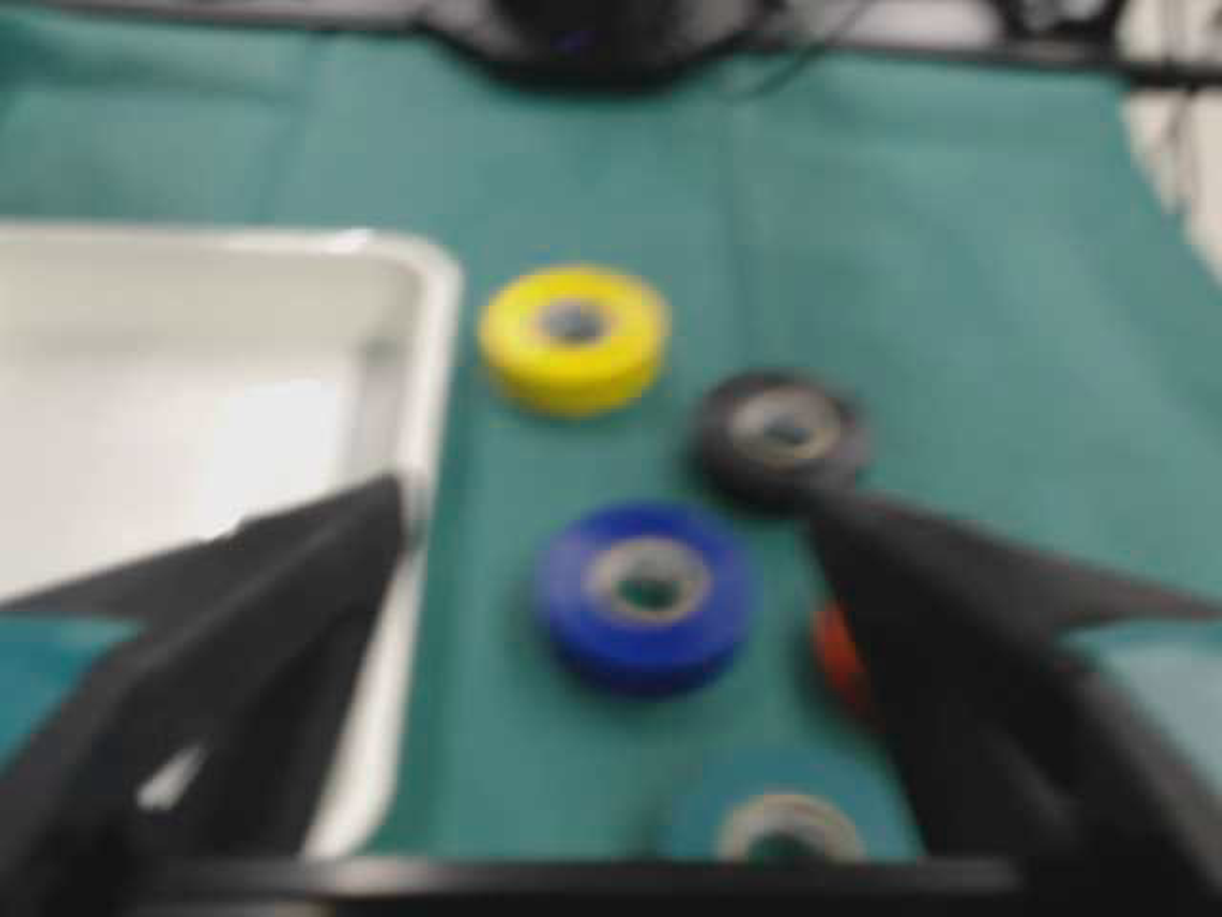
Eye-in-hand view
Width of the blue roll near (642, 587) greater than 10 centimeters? No.
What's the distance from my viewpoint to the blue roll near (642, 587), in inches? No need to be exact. It's about 17 inches away.
